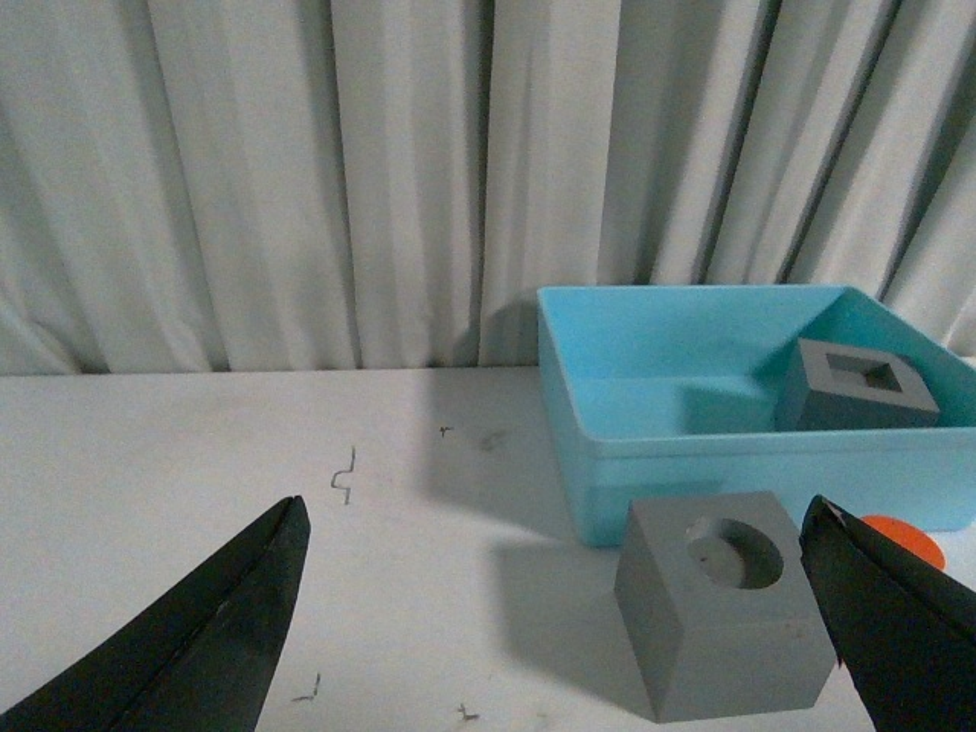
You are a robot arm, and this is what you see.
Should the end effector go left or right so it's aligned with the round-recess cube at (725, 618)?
right
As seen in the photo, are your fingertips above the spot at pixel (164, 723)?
yes
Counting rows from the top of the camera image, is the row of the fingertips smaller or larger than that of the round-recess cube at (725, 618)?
smaller
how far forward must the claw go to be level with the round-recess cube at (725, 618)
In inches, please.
4.4
